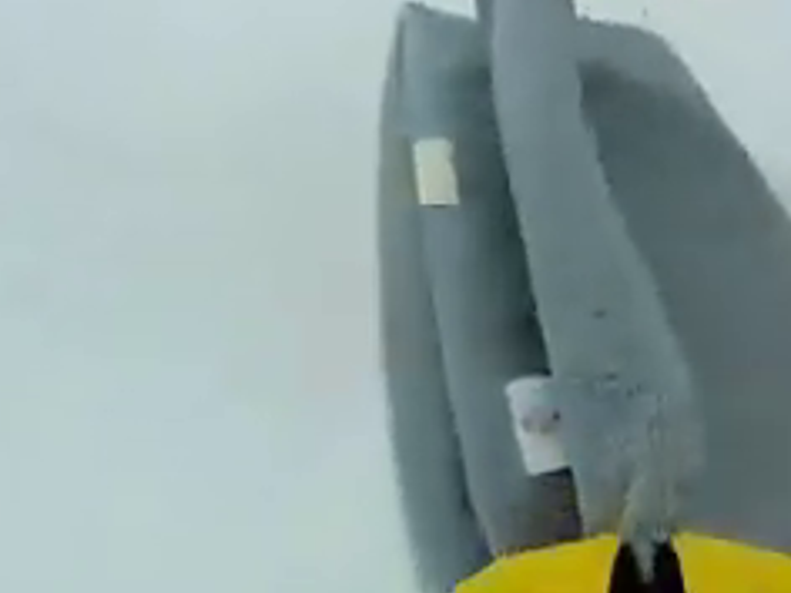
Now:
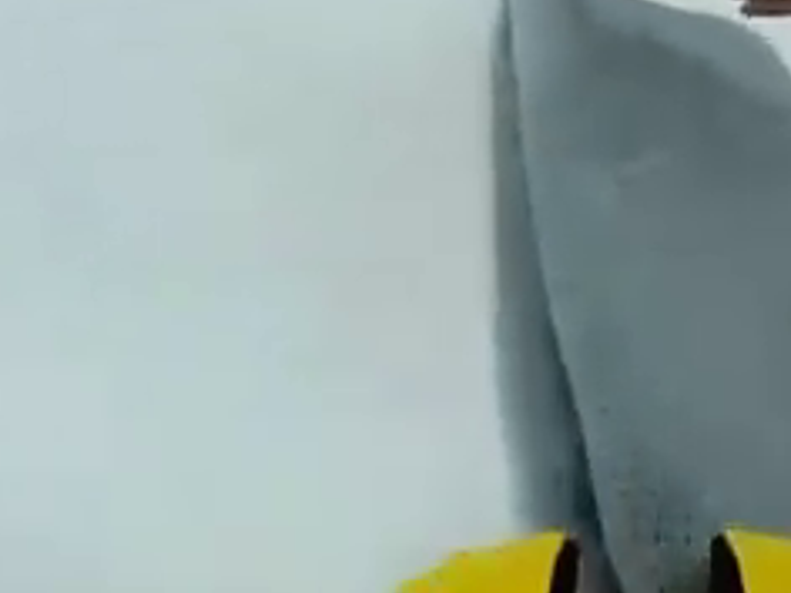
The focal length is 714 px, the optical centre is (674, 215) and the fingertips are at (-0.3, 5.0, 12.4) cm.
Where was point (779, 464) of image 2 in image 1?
[687, 457]
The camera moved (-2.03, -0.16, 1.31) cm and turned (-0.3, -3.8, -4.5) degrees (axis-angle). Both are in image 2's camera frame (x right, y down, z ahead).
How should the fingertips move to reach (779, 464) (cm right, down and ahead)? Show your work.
Same point in image 1: (687, 457)
Lens distortion: too large to triangulate
Depth ~ 17.5 cm
Right of the camera ~ 2.7 cm
Down from the camera ~ 6.4 cm
From the fingertips = (right, down, depth) - fingertips = (2.7, 6.4, 17.5) - (-0.3, 5.0, 12.4) = (3.0, 1.4, 5.1) cm
Between the fingers? no
